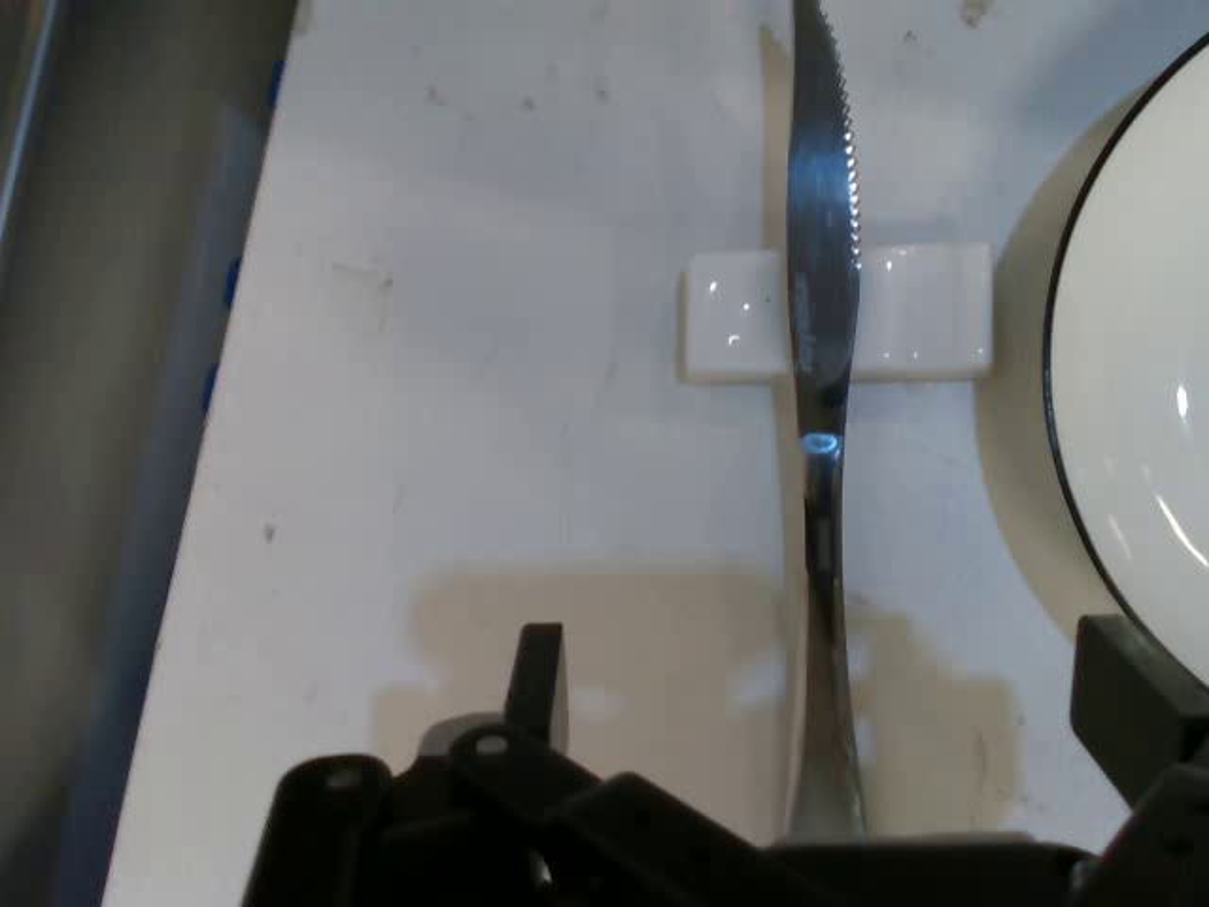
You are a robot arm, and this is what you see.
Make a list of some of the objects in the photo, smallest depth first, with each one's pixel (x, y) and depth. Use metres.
1. white plate: [1126, 335]; 0.264 m
2. silver table knife: [822, 222]; 0.280 m

